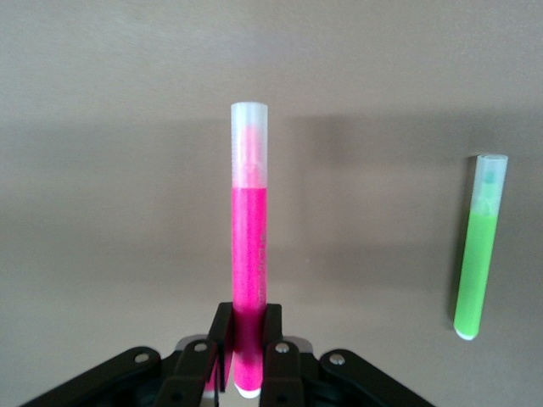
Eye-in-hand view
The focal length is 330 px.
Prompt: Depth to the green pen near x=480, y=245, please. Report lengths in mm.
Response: 205 mm.

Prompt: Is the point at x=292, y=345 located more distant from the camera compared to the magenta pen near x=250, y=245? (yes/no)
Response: No.

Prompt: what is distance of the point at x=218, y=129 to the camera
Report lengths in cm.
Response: 20.7 cm.

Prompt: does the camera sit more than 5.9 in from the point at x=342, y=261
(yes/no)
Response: Yes.

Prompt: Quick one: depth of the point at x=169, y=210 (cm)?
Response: 23.1 cm.

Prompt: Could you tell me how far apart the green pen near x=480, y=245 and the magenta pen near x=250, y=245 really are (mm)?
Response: 154 mm.

